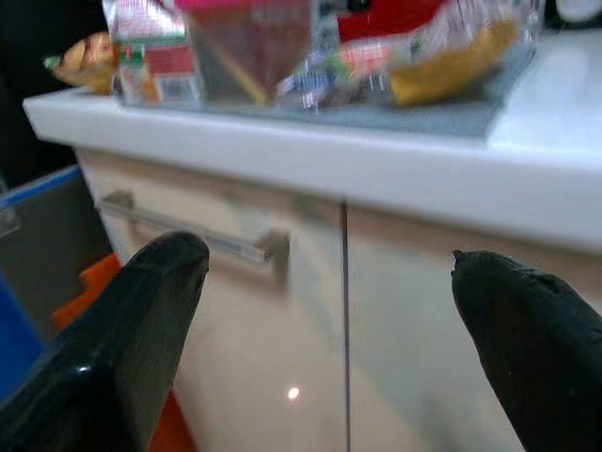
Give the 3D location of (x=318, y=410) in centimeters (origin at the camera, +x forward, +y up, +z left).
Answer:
(38.9, -19.2, -1.8)

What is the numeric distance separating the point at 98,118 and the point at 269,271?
217 millimetres

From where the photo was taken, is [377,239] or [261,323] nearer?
[377,239]

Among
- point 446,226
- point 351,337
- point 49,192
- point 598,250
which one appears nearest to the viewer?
point 598,250

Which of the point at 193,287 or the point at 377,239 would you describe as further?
the point at 377,239

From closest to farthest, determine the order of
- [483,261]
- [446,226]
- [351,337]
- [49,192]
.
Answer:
[483,261] → [446,226] → [351,337] → [49,192]

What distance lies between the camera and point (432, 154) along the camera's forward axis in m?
0.186

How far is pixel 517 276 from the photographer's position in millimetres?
78

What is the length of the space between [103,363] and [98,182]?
43.1cm

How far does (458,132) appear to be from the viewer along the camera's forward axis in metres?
0.190

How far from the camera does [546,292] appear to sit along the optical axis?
0.236ft

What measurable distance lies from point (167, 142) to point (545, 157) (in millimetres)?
260

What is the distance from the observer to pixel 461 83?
20.3cm

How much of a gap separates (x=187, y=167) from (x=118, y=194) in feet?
0.496

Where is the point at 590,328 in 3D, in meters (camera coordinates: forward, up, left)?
(0.064, -0.018, -0.049)

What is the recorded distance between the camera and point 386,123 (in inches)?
8.13

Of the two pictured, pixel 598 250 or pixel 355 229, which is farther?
pixel 355 229

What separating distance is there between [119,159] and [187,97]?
0.467 ft

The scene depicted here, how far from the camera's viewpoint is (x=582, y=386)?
0.198 ft

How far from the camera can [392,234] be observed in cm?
23.6

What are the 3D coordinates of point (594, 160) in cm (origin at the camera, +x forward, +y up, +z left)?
(15.6, 2.5, -12.1)

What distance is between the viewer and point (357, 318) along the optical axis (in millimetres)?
294
